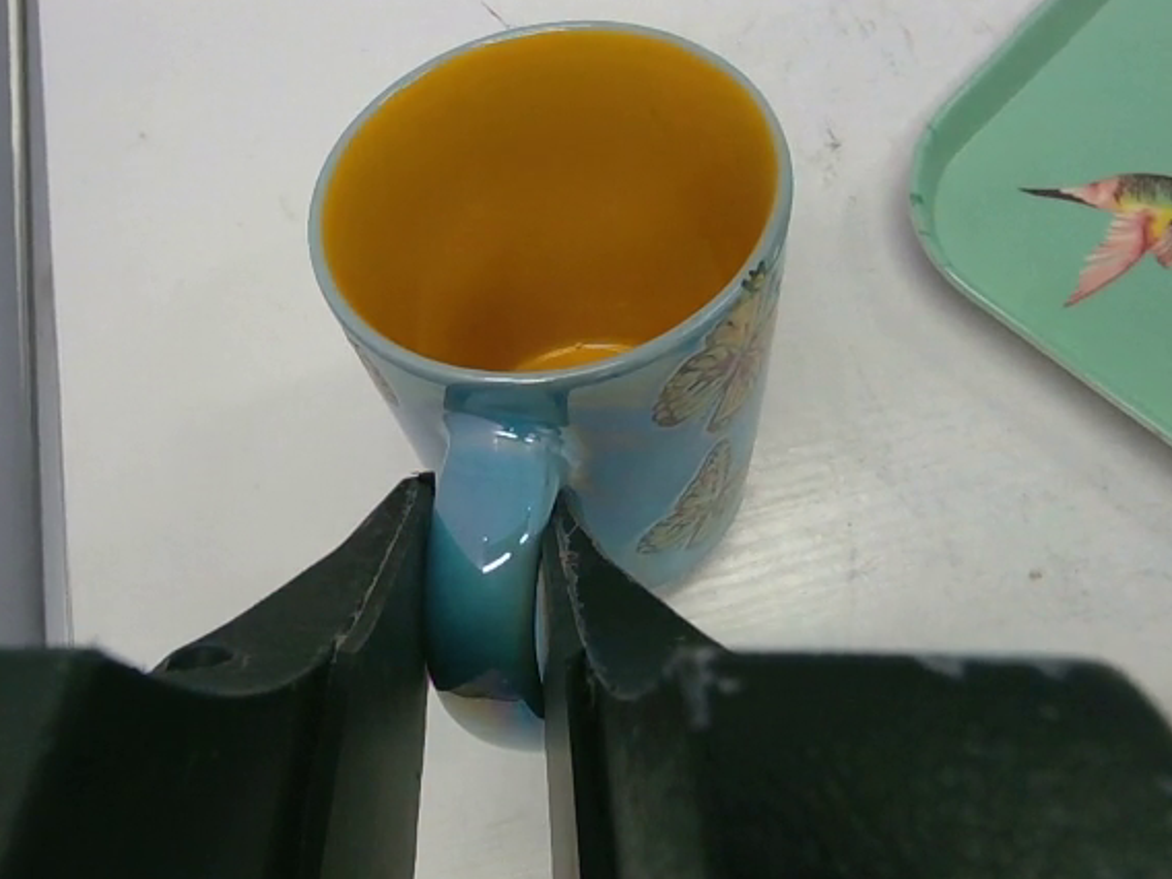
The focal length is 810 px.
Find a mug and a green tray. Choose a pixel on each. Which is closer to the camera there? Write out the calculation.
Mug: pixel (547, 228), depth ≈ 19.2 cm
Green tray: pixel (1047, 166), depth ≈ 24.6 cm
Depths: 19.2 < 24.6
Closer to the camera: mug
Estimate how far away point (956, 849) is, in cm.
2.9
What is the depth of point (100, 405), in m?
0.29
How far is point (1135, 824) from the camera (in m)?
0.03
